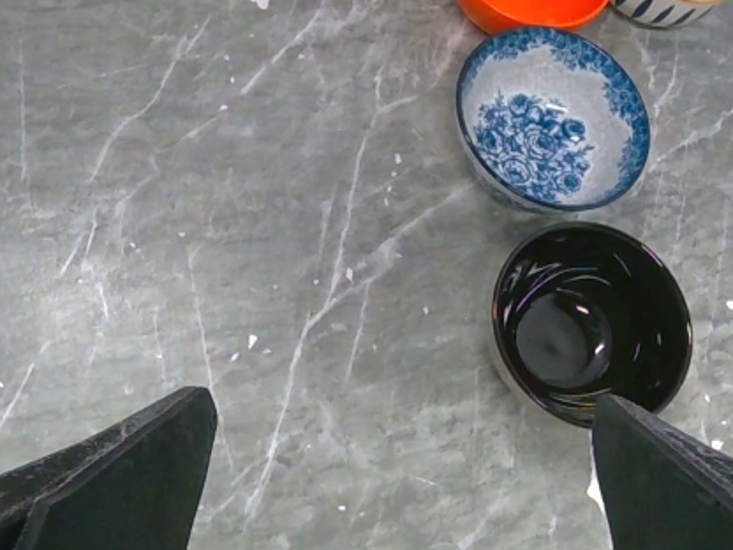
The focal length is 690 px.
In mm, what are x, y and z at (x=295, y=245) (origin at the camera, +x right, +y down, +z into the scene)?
(-40, -16, 402)

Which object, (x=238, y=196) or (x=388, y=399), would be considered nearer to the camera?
(x=388, y=399)

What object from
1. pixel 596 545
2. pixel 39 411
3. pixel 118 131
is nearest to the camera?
pixel 39 411

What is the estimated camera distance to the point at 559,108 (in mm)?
444

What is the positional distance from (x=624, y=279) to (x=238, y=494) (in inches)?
9.48

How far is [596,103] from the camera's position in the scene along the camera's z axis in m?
0.431

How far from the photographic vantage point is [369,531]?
356mm

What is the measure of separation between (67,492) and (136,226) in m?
0.316

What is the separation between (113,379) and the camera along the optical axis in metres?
0.361

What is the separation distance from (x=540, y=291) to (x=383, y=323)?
9.3cm

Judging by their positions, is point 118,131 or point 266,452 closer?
point 266,452

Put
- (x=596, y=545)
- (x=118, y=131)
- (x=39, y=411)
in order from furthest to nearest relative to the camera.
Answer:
1. (x=118, y=131)
2. (x=596, y=545)
3. (x=39, y=411)

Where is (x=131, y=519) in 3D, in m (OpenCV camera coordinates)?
(-0.038, 0.039, 0.110)

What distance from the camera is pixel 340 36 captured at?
455 millimetres

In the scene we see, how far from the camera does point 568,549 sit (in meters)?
0.369

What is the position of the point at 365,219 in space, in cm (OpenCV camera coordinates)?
(0.0, -3.2, 41.5)

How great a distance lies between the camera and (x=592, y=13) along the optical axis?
431 mm

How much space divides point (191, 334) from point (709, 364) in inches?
12.45

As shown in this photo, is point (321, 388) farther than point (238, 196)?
No

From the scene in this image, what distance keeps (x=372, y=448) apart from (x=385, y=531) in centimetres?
4.4

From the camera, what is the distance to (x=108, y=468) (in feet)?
0.339

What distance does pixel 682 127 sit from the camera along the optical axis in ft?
1.577

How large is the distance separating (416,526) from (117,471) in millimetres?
283
